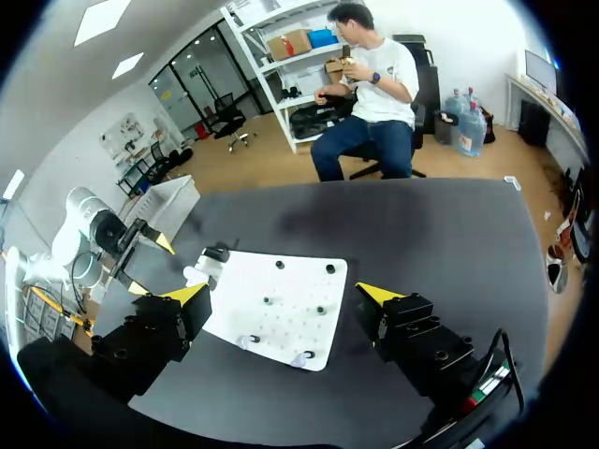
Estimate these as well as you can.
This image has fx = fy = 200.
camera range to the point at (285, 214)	38.9cm.
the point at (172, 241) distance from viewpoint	49.5cm.
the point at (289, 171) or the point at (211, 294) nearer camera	The point at (211, 294).
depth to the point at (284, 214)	39.1cm.
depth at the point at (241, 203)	47.7cm.
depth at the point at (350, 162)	164.3cm.
